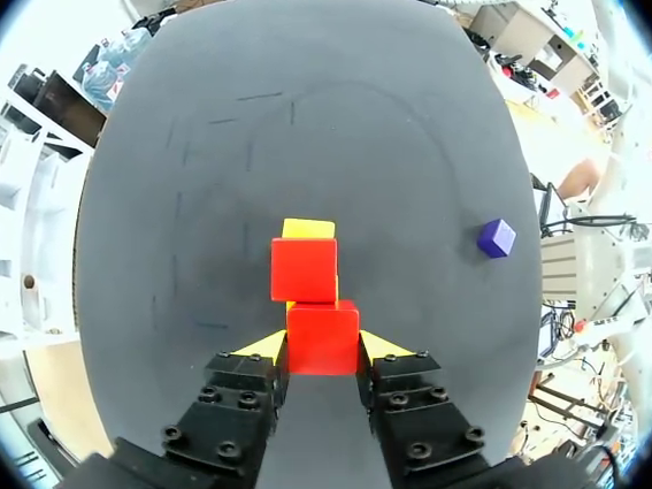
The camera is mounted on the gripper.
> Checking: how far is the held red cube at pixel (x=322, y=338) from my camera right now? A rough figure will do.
0.10 meters
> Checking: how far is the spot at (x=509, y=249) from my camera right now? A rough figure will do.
0.21 meters
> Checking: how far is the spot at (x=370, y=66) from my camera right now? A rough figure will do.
0.27 meters
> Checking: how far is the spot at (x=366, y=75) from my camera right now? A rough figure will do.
0.26 meters
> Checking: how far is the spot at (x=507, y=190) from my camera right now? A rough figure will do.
0.25 meters
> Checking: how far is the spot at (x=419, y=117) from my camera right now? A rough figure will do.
0.26 meters
